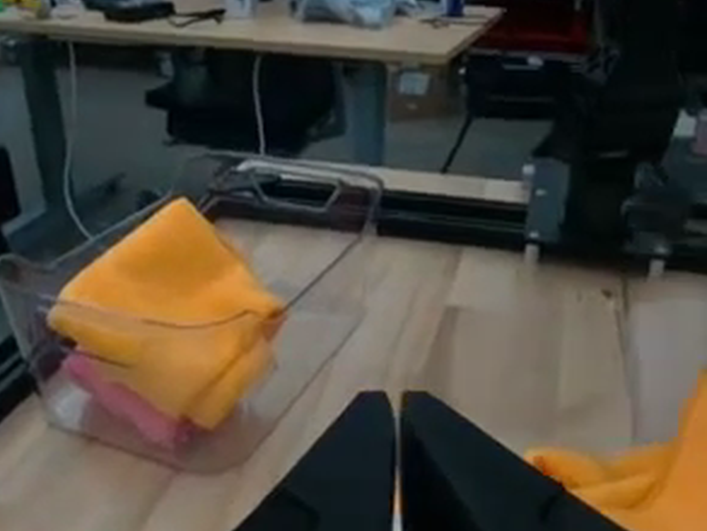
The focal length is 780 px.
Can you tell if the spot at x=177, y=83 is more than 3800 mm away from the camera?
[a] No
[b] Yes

[a] No

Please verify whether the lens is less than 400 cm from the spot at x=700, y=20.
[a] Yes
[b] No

[a] Yes

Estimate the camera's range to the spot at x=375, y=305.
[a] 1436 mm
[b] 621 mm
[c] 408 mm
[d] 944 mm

[b] 621 mm

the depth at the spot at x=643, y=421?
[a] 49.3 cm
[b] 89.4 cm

[a] 49.3 cm

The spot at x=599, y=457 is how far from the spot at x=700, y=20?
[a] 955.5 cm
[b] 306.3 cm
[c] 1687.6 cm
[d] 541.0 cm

[b] 306.3 cm

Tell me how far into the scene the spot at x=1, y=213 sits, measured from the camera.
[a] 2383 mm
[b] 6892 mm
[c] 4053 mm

[a] 2383 mm

